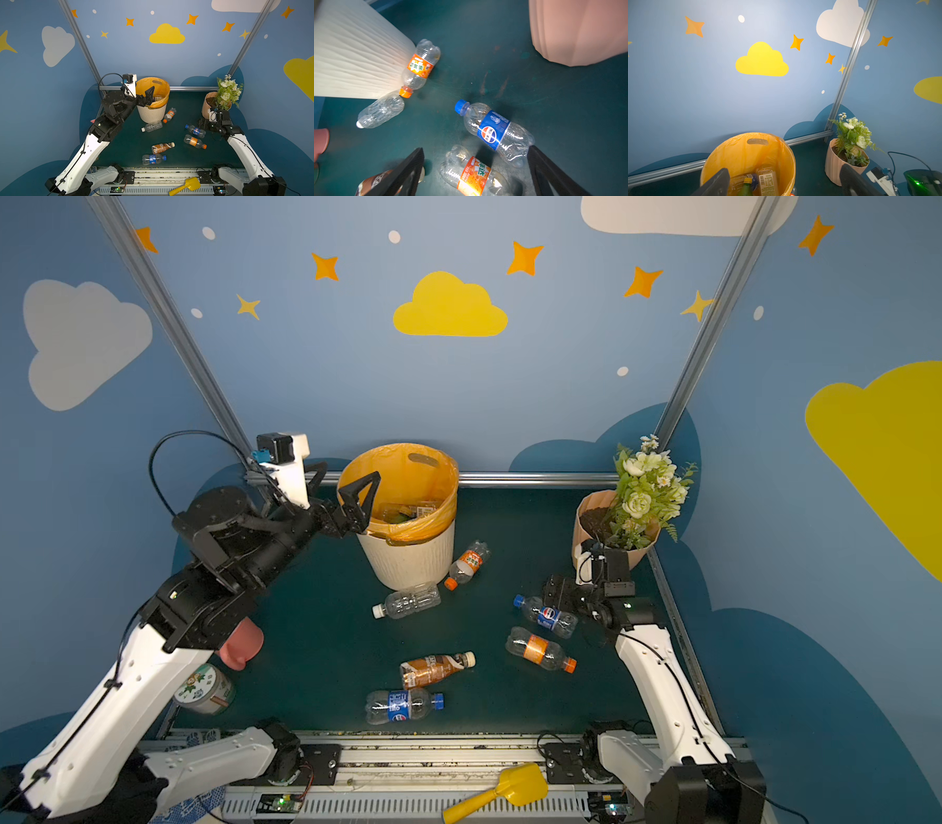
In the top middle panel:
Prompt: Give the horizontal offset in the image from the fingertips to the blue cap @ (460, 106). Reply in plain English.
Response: Measured sideways from the fingers, the position of the blue cap @ (460, 106) is 2.3 cm left.

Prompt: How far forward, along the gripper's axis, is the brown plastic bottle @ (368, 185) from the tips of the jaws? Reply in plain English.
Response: The approach depth from the fingertips to the brown plastic bottle @ (368, 185) is about 7.9 cm.

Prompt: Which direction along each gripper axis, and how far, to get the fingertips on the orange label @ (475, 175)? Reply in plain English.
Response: The arm brings its fingertips to the orange label @ (475, 175) by translating the gripper 0.8 cm right, 11.7 cm down and 4.4 cm forward.

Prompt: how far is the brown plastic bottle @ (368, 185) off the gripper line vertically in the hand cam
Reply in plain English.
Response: In the end effector's frame, the brown plastic bottle @ (368, 185)'s up/down displacement from the approach line is 22.0 cm down.

